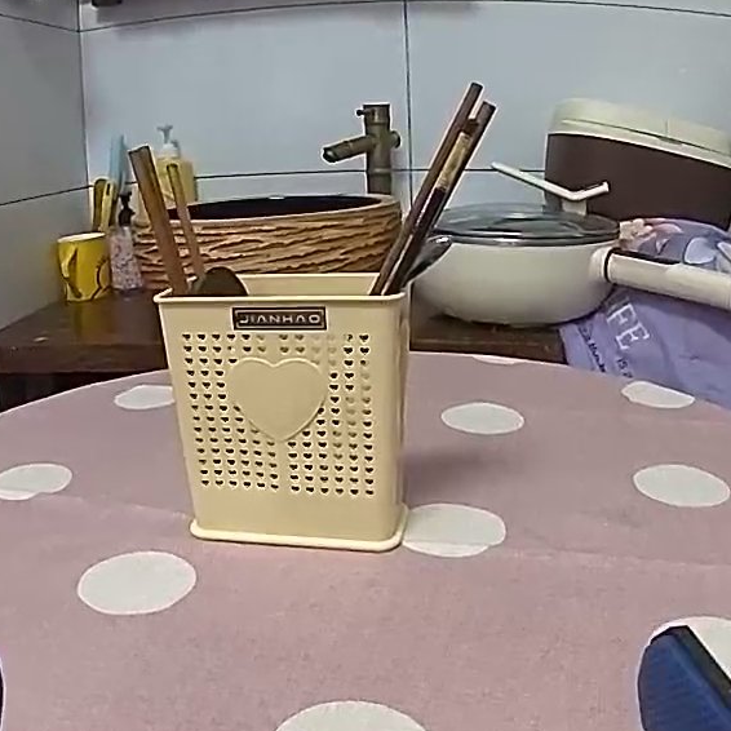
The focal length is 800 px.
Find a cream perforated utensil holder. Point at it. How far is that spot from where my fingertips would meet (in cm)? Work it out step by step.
Where the fingertips would meet: pixel (322, 623), depth ≈ 12.9 cm
Cream perforated utensil holder: pixel (286, 379), depth ≈ 44.7 cm
Forward = object depth - fingertip depth = 44.7 - 12.9 = 31.8 cm
Right of the fingertips ≈ -1.8 cm
Down from the fingertips ≈ -5.1 cm
Straight-line distance = √(forward² + right² + down²) = √(31.8² + (-1.8)² + (-5.1)²) = 32.3 cm
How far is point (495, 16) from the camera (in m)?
1.21
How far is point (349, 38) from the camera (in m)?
1.26
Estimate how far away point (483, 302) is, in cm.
93.8
